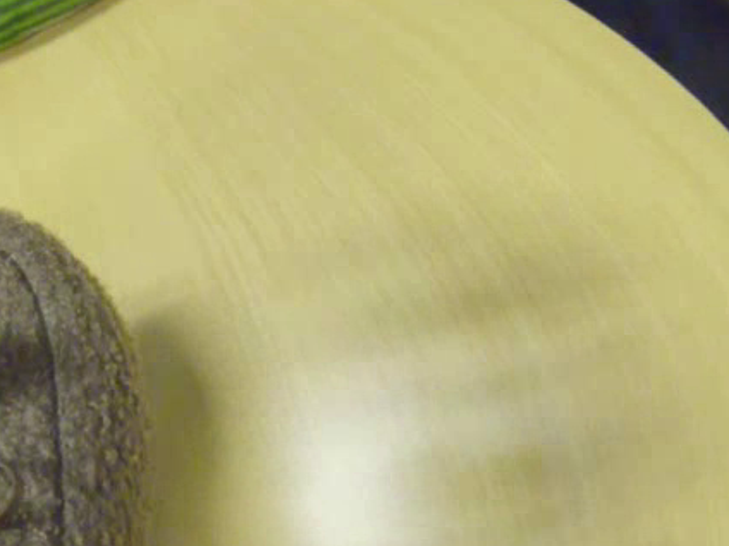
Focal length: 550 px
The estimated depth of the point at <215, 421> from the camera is 23 centimeters.
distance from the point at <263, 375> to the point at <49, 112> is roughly 30 centimeters
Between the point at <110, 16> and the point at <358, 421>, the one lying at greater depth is the point at <110, 16>.
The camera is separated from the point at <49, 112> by 36 centimeters.
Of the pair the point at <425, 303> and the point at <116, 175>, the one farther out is the point at <116, 175>.
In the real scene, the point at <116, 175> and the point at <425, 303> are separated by 20 centimeters, point to point.
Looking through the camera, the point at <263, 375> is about 24 centimeters away.
